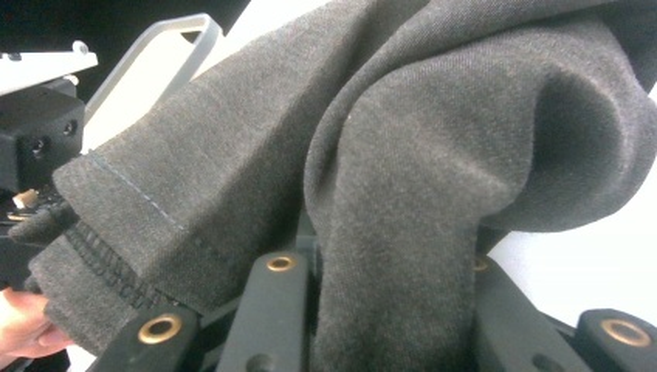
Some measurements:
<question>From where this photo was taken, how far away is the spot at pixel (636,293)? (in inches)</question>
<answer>Roughly 5.5 in from the viewpoint.</answer>
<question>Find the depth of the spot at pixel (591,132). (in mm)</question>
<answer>Roughly 66 mm from the viewpoint.</answer>
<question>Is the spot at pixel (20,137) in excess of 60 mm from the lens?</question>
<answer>yes</answer>
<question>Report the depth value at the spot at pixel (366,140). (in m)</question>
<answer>0.066 m or so.</answer>
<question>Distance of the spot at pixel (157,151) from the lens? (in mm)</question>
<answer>Close to 96 mm.</answer>
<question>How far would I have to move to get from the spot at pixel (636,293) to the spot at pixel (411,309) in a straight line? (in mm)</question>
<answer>The distance is about 139 mm.</answer>
